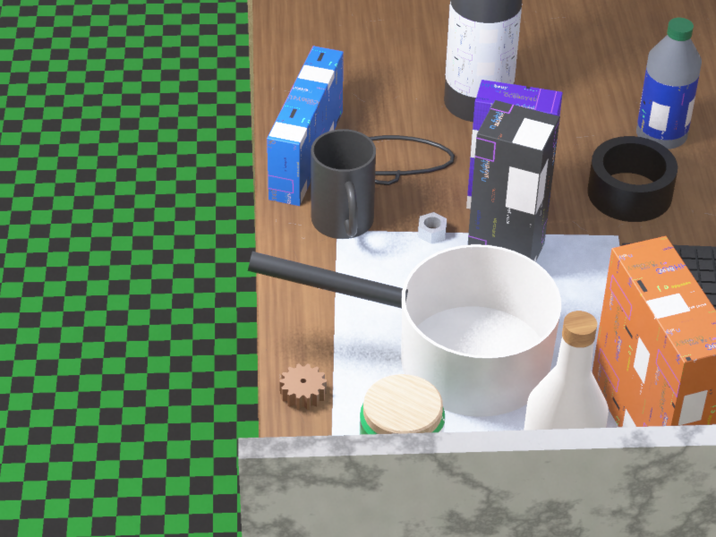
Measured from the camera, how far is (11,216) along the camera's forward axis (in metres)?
3.43

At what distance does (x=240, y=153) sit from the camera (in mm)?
3577

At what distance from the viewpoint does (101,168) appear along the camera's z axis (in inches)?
139.23

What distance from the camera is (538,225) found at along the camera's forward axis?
2.02 meters

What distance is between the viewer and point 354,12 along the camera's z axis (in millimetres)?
2426

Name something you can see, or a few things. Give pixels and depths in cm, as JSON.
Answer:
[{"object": "bottle", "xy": [669, 87], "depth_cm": 216.2}, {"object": "box", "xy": [655, 340], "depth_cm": 175.3}]

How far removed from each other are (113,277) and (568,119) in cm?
129.1

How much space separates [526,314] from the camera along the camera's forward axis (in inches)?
78.50

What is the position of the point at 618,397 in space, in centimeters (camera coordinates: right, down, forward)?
(27.5, 13.6, 188.0)

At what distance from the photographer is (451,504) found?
4.525 ft

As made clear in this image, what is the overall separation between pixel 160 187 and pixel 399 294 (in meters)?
1.66

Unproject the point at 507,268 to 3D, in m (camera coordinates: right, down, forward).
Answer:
(0.166, 0.000, 1.970)

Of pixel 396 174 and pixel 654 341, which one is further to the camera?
pixel 396 174

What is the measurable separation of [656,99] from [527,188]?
0.998 feet

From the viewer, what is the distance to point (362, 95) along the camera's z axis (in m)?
2.30

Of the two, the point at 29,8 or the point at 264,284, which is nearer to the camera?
the point at 264,284

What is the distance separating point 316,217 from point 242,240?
130.7 cm

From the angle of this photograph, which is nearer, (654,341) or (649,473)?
(649,473)
